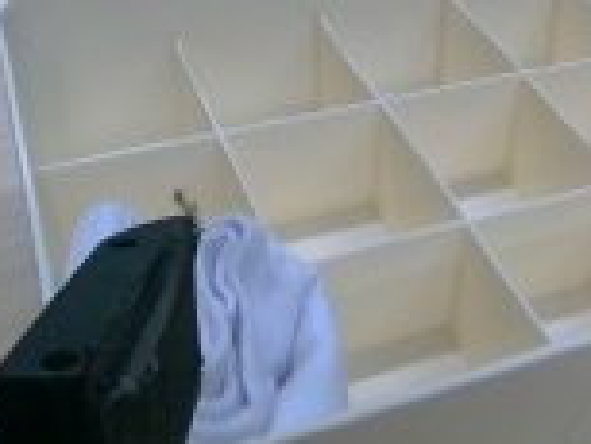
Tell me how far into the scene the white cloth at pixel x=256, y=333 sits, measured from the camera. Reply in plain English.
Answer:
The white cloth at pixel x=256, y=333 sits 195 mm from the camera.
What's farther from the viewpoint: the spot at pixel x=245, y=287 or the spot at pixel x=283, y=198? Reply in plain English.
Answer:
Seen from the camera, of the spot at pixel x=245, y=287 and the spot at pixel x=283, y=198 the further one is the spot at pixel x=283, y=198.
Tell me if the spot at pixel x=500, y=422 is nearer to the camera than 400 mm.
Answer:
yes
Tell me by how much the spot at pixel x=280, y=249 is farther from the camera than the spot at pixel x=519, y=388. Reply in plain English.
Answer:
The additional distance from the camera to the spot at pixel x=280, y=249, beyond the spot at pixel x=519, y=388, is 28 mm.
Depth reading at the spot at pixel x=546, y=98? Reply in plain English.
Answer:
The camera's distance to the spot at pixel x=546, y=98 comes out to 289 mm.
Report the depth value at the spot at pixel x=395, y=299. Reply in plain English.
Answer:
The depth of the spot at pixel x=395, y=299 is 256 mm.
How far is the white cloth at pixel x=256, y=333 to the spot at pixel x=500, y=422? Reply in plain English.
Answer:
The distance from the white cloth at pixel x=256, y=333 to the spot at pixel x=500, y=422 is 60 mm.
